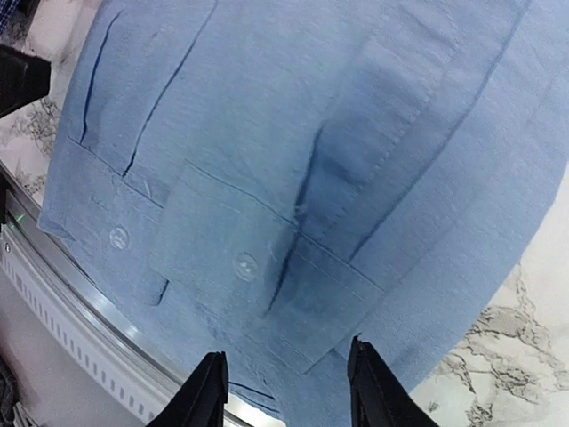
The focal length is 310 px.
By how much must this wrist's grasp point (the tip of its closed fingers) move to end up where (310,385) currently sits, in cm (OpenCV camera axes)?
(1.5, 3.2, 3.7)

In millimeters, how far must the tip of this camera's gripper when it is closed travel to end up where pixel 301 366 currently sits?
44

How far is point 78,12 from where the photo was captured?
0.161 meters

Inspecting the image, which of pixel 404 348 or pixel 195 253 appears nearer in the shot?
pixel 404 348

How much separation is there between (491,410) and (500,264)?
3.23 inches

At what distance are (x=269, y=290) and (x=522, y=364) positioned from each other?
0.420ft

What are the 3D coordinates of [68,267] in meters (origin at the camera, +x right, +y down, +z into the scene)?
(-0.158, 0.043, 0.194)

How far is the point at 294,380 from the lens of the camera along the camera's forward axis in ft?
0.439

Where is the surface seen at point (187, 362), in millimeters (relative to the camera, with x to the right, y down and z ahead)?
(-53, 88, 159)

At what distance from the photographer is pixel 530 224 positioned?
0.094 m

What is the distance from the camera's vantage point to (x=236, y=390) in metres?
0.152

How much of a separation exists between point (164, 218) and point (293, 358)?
0.294 feet

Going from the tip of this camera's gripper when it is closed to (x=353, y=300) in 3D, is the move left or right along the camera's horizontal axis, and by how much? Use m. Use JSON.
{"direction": "right", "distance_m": 0.030}

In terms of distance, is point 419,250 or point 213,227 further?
point 213,227

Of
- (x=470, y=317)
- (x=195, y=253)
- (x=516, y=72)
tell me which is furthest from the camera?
(x=195, y=253)

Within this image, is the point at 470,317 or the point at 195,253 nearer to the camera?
the point at 470,317

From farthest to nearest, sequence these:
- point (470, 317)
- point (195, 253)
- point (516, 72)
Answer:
point (195, 253)
point (470, 317)
point (516, 72)

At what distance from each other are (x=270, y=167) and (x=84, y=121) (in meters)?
0.121

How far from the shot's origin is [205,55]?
0.121 meters

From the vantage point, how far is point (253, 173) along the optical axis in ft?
0.392

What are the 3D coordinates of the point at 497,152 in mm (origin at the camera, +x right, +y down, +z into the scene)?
(82, -22, 93)

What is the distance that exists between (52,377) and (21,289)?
11.1 cm

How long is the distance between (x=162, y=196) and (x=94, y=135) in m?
0.062

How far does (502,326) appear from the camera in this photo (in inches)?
4.03

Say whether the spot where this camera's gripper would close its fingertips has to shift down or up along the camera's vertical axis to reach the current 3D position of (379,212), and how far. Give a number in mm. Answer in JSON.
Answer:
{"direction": "up", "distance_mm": 51}

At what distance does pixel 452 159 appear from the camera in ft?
0.316

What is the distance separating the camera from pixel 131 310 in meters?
0.166
